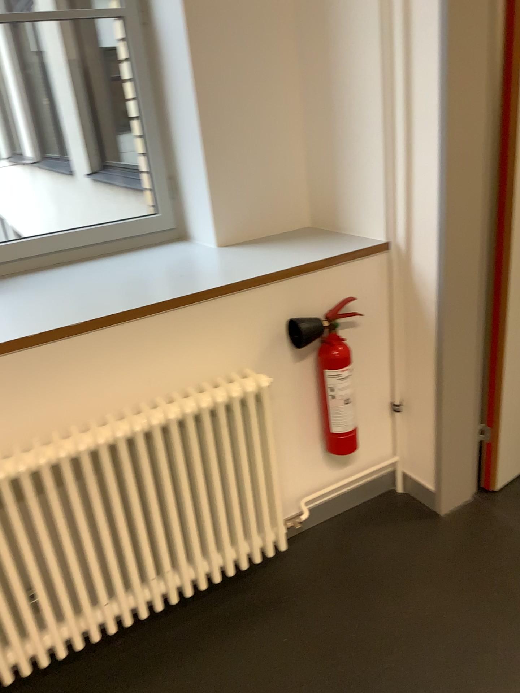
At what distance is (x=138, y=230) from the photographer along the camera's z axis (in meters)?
2.23

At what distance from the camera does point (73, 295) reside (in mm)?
1693

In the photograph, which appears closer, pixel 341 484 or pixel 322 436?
pixel 322 436

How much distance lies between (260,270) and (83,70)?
354cm

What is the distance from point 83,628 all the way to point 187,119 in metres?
1.68

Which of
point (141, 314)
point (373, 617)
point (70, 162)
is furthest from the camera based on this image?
point (70, 162)

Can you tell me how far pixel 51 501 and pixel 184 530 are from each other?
0.39m

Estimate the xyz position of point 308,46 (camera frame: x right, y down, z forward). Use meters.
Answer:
(0.17, -1.02, 2.00)

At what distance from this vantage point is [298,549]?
1957 millimetres

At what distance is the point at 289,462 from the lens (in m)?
1.96

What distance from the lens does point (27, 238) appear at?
2062mm

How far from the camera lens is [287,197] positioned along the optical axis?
2.18m

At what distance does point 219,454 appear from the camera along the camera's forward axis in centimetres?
163

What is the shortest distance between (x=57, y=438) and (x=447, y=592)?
1.22 metres

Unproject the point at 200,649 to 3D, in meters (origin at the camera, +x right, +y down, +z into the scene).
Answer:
(-0.17, 0.89, 1.64)

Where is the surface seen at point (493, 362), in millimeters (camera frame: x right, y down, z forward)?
(790, 80, 1941)

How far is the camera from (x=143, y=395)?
162 centimetres

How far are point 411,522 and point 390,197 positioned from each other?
1125mm

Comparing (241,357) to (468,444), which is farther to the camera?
(468,444)

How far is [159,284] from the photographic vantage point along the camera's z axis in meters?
1.70

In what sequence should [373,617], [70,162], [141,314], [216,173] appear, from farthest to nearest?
[70,162] > [216,173] > [373,617] > [141,314]

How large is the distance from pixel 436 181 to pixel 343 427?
81cm

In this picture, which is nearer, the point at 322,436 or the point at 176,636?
the point at 176,636
